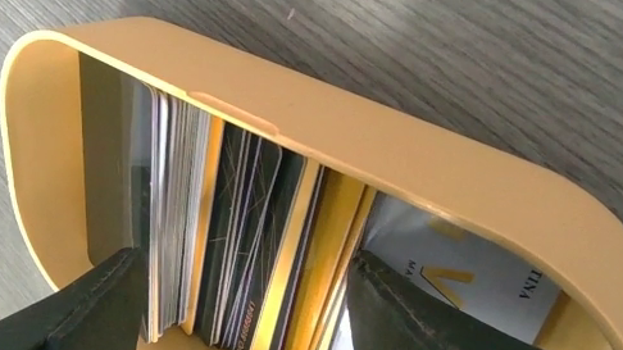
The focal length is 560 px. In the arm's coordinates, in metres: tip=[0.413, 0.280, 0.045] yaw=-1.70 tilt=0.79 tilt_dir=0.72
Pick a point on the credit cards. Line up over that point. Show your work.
Credit cards: at (236, 205)
Spot straight below the gripper: (259, 250)
Gap right in the image ≈ -0.007 m
Gap up in the image ≈ 0.012 m
Image right, in the arm's axes = (cos(yaw), sin(yaw)) = (cos(-1.70), sin(-1.70)) = (-0.129, -0.992)
Image up, in the arm's axes = (-sin(yaw), cos(yaw)) = (0.992, -0.129)
Move = gap right × image right + gap up × image up = -0.007 × (-0.129, -0.992) + 0.012 × (0.992, -0.129) = (0.013, 0.005) m
Target = tip + move = (0.413, 0.280) + (0.013, 0.005) = (0.426, 0.285) m
Length of the move = √(0.013² + 0.005²) = 0.014 m
Lined up to begin with (within 0.02 m)? 0.014 < 0.02, so yes
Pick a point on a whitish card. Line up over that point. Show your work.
Whitish card: at (467, 272)
Spot straight below the gripper: (259, 250)
Gap right in the image ≈ 0.054 m
Gap up in the image ≈ 0.006 m (measured in the arm's xy plane; from this camera angle, the point appears below the landing spot)
Image right, in the arm's axes = (cos(yaw), sin(yaw)) = (cos(-1.70), sin(-1.70)) = (-0.129, -0.992)
Image up, in the arm's axes = (-sin(yaw), cos(yaw)) = (0.992, -0.129)
Move = gap right × image right + gap up × image up = 0.054 × (-0.129, -0.992) + 0.006 × (0.992, -0.129) = (-0.001, -0.054) m
Target = tip + move = (0.413, 0.280) + (-0.001, -0.054) = (0.412, 0.226) m
Length of the move = √((-0.001)² + (-0.054)²) = 0.054 m
Lined up to begin with (within 0.02 m)? 0.054 ≥ 0.02, so no
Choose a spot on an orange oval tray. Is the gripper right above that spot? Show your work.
Orange oval tray: at (435, 168)
Spot straight below the gripper: (259, 250)
Gap right in the image ≈ 0.049 m
Gap up in the image ≈ 0.037 m
Image right, in the arm's axes = (cos(yaw), sin(yaw)) = (cos(-1.70), sin(-1.70)) = (-0.129, -0.992)
Image up, in the arm's axes = (-sin(yaw), cos(yaw)) = (0.992, -0.129)
Move = gap right × image right + gap up × image up = 0.049 × (-0.129, -0.992) + 0.037 × (0.992, -0.129) = (0.030, -0.053) m
Target = tip + move = (0.413, 0.280) + (0.030, -0.053) = (0.443, 0.227) m
Length of the move = √(0.030² + (-0.053)²) = 0.061 m
Lined up (within 0.02 m)? 0.061 ≥ 0.02, so no
